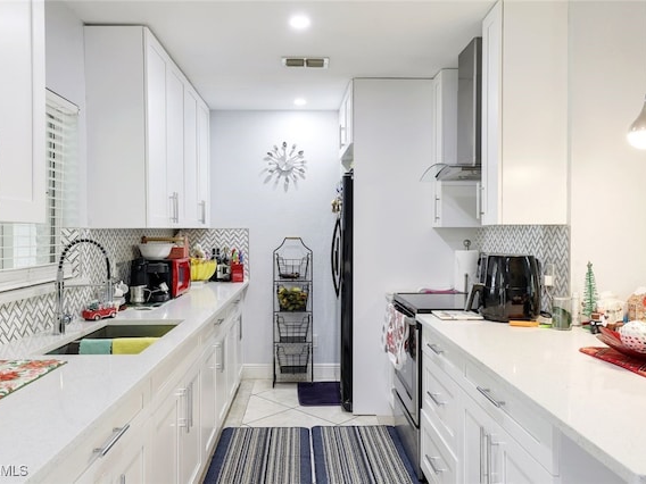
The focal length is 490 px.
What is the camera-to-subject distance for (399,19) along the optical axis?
261 centimetres

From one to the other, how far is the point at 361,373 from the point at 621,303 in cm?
194

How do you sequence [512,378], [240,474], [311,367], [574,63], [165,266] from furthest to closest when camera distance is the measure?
[311,367] → [165,266] → [240,474] → [574,63] → [512,378]

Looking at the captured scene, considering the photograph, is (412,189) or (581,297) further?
(412,189)

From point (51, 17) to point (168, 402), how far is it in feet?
6.06

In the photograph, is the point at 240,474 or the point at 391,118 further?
the point at 391,118

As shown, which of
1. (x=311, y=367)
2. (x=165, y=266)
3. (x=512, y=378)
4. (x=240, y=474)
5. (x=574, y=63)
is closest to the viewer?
(x=512, y=378)

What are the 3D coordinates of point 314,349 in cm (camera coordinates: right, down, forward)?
(-8, 101, 460)

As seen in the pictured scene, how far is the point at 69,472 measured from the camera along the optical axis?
3.51 feet

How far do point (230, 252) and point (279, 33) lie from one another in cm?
230

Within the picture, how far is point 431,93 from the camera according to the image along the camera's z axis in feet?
12.0

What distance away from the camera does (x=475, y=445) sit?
1.88 m

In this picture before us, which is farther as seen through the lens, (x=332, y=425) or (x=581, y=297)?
(x=332, y=425)

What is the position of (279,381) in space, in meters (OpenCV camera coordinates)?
(-0.41, 1.29, 4.51)

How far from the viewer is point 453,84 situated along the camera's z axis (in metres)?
3.44

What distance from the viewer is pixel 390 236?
369 centimetres

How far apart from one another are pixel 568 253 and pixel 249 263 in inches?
114

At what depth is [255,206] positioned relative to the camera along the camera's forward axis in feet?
15.2

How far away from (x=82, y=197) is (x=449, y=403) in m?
2.14

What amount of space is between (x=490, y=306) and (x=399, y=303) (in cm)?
77

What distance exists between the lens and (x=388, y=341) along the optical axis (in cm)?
329

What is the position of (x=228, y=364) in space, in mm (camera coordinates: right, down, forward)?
(-684, 880, 3512)

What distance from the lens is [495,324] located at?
96.5 inches
